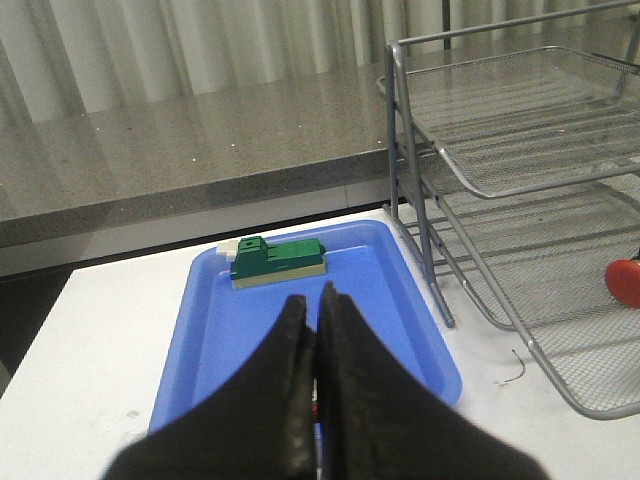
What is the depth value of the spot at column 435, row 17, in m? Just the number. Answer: 1.284
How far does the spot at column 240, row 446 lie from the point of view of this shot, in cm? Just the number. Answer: 6.1
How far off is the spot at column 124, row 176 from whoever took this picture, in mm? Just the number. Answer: 775
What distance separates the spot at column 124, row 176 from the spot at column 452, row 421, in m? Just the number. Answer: 0.785
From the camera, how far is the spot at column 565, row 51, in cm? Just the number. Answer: 66.2
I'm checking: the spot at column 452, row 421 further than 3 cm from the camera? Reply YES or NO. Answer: YES
